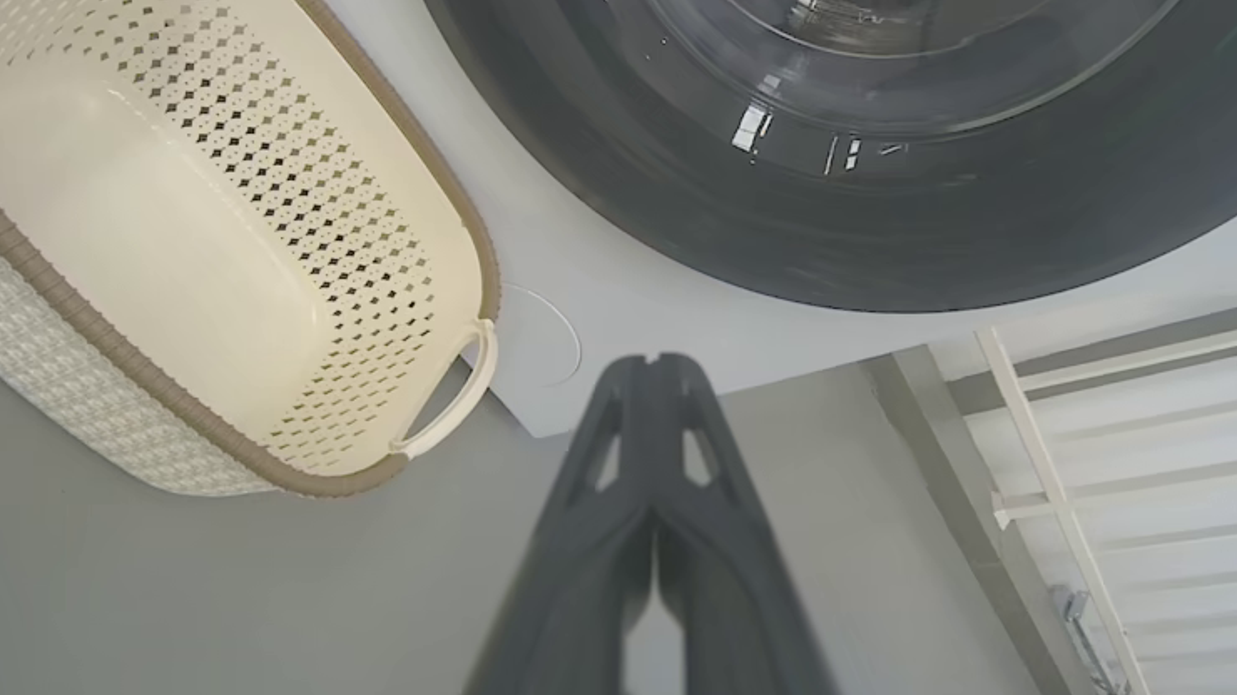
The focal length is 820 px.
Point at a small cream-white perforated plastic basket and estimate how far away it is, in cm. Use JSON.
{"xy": [159, 197], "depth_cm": 49.0}
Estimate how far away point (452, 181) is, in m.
0.517
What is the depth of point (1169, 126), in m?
0.377
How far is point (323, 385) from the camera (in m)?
0.505
